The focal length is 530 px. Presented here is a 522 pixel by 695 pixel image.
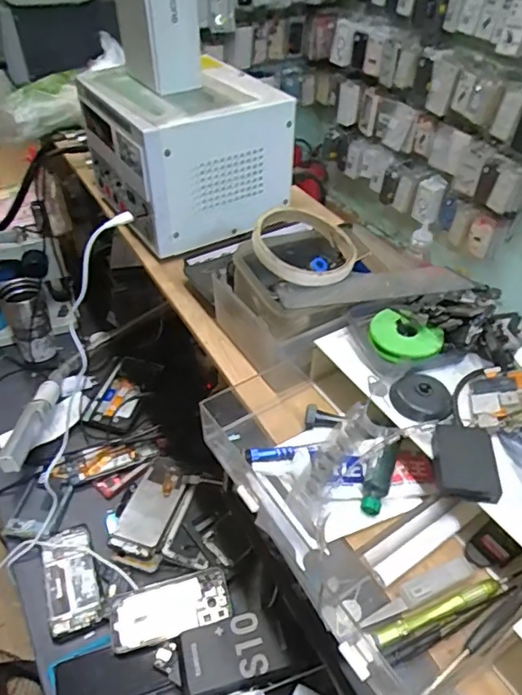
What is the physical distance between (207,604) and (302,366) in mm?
449

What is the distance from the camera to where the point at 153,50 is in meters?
0.552

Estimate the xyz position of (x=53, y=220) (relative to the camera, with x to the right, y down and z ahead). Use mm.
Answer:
(-479, -294, 1236)

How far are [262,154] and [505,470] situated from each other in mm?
398

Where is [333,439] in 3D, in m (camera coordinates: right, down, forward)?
(0.053, 0.067, 0.391)

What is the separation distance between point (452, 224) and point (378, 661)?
90.38 inches

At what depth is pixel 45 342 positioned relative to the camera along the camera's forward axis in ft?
3.435

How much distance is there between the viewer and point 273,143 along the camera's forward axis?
569 mm

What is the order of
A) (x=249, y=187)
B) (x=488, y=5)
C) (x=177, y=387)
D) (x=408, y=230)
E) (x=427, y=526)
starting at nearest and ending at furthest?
1. (x=427, y=526)
2. (x=249, y=187)
3. (x=177, y=387)
4. (x=488, y=5)
5. (x=408, y=230)

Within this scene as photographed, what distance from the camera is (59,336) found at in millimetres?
1132

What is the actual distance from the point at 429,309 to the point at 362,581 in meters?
0.205

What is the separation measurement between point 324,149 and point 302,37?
517mm

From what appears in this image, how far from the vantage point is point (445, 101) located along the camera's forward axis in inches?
82.92

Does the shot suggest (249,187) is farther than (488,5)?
No

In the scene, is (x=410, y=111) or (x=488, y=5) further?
(x=410, y=111)

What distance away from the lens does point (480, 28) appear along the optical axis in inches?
76.93

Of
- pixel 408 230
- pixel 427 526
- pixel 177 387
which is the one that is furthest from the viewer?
pixel 408 230

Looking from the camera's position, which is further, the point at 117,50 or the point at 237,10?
the point at 237,10

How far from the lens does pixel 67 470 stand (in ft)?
2.901

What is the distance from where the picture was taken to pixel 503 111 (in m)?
1.891

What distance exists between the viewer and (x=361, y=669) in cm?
28.4

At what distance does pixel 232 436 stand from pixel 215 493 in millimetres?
463

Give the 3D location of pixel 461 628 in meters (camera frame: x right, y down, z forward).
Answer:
(0.117, 0.165, 0.314)
